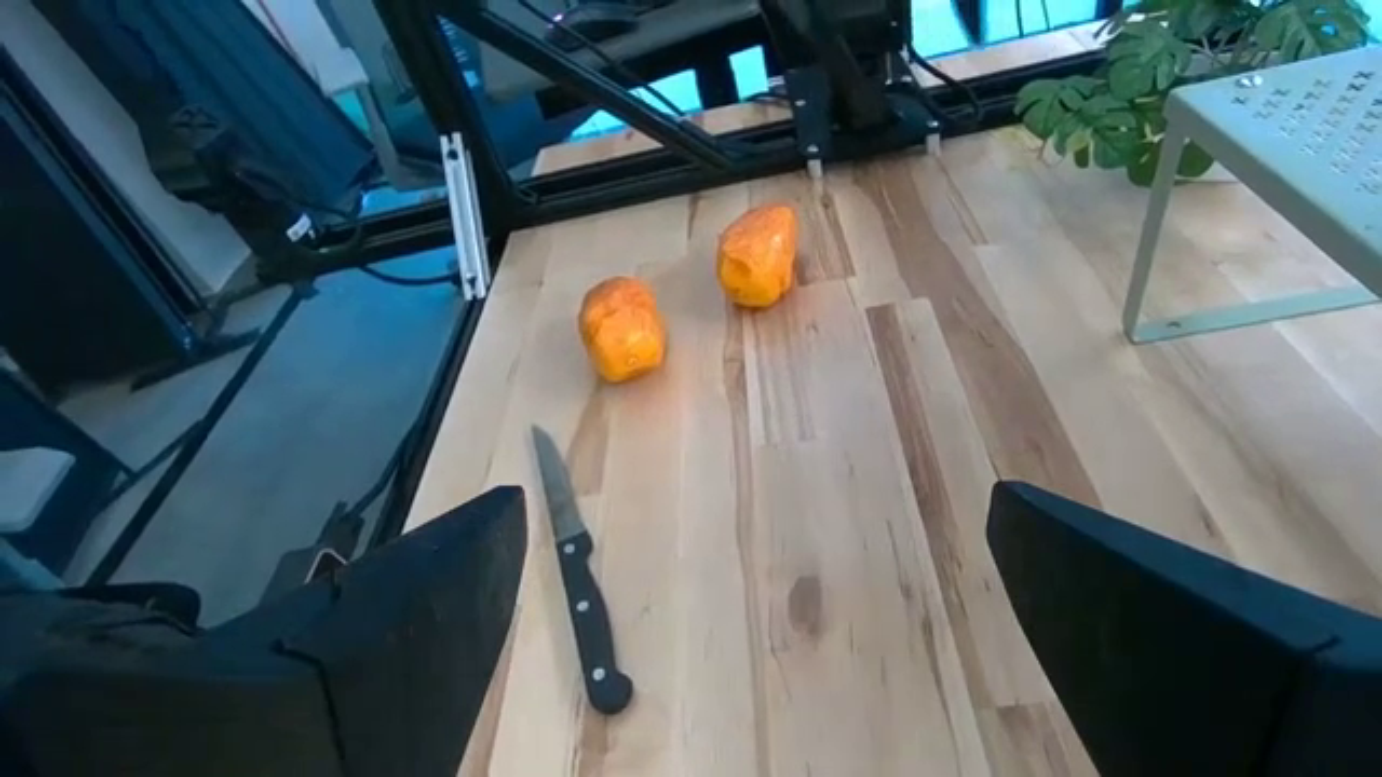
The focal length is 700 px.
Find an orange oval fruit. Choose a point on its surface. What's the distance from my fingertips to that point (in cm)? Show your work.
Where the fingertips would meet: pixel (773, 508), depth ≈ 10.9 cm
Orange oval fruit: pixel (620, 320), depth ≈ 47.2 cm
Ahead = object depth − fingertip depth = 47.2 − 10.9 = 36.3 cm
Right of the fingertips ≈ -6.8 cm
Down from the fingertips ≈ -6.5 cm
Straight-line distance = √(ahead² + right² + down²) = √(36.3² + (-6.8)² + (-6.5)²) = 37.5 cm
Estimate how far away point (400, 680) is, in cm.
7.0
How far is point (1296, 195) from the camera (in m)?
0.253
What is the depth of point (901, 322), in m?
0.479
